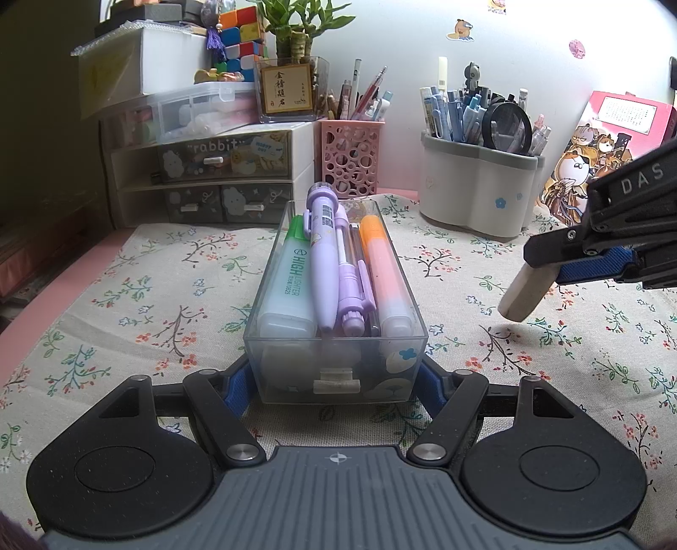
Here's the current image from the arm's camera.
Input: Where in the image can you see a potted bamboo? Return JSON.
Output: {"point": [295, 30]}
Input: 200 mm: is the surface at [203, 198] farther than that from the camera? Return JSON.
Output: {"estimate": true}
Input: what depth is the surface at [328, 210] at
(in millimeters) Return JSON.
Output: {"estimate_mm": 184}
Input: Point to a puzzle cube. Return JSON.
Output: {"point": [240, 42]}
